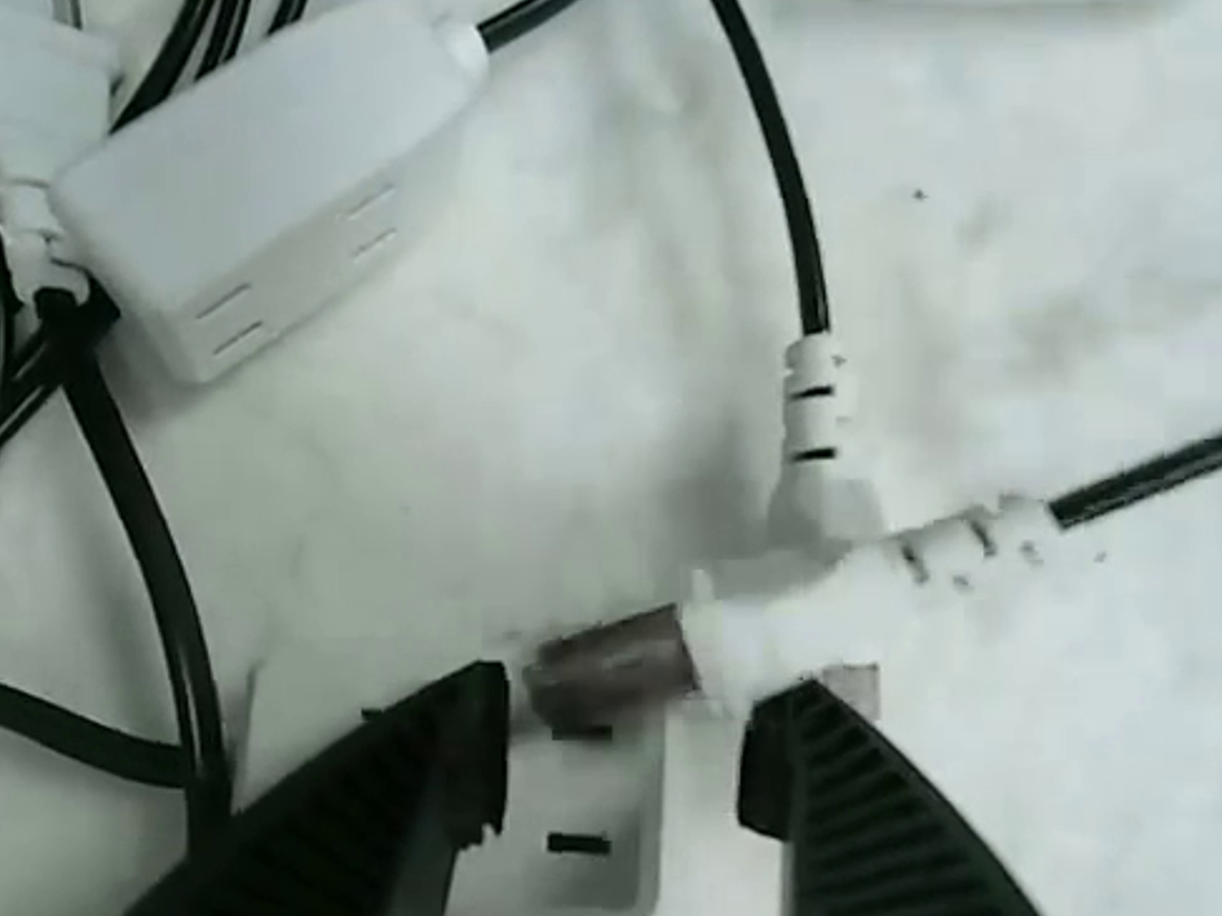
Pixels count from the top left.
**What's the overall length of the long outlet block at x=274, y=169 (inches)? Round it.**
2 inches.

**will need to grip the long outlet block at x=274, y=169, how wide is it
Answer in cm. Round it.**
3 centimetres.

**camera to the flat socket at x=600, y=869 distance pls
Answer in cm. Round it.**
14 centimetres.

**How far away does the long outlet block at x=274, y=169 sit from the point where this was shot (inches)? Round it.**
5 inches.

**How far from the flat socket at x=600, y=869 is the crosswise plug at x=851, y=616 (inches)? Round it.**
2 inches.

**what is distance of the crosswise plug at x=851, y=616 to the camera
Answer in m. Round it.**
0.13 metres.

